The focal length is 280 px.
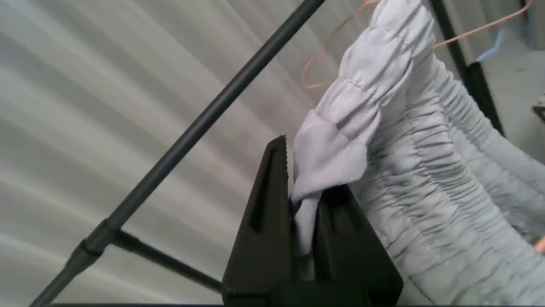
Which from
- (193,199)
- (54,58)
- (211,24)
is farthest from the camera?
(193,199)

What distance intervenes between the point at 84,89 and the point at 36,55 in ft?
0.458

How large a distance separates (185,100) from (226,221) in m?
0.545

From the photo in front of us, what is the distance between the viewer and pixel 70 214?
94.0cm

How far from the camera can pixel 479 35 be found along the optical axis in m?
1.409

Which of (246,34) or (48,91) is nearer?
(48,91)

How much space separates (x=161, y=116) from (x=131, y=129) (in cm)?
10.7

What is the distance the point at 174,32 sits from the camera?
2.945ft

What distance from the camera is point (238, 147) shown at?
1.116 m

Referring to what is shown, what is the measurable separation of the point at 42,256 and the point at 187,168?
0.578 m

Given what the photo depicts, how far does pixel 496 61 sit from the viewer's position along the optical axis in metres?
1.456

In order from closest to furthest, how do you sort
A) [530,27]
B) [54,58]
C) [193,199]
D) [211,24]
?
[54,58] < [211,24] < [193,199] < [530,27]

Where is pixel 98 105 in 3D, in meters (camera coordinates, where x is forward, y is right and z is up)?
(0.872, -0.553, 0.158)

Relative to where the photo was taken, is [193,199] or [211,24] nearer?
[211,24]

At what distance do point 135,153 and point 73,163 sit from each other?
19.0 cm

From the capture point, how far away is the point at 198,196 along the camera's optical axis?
1.113 metres

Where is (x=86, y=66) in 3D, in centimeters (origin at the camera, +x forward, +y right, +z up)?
(82.8, -56.3, 26.7)

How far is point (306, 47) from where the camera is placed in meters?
1.085

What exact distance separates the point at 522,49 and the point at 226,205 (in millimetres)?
1673

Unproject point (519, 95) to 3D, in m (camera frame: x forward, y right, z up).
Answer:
(1.274, 1.157, 0.274)

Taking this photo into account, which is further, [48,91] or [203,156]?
[203,156]

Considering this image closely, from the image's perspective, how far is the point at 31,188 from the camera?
2.831 feet

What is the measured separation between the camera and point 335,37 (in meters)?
1.124
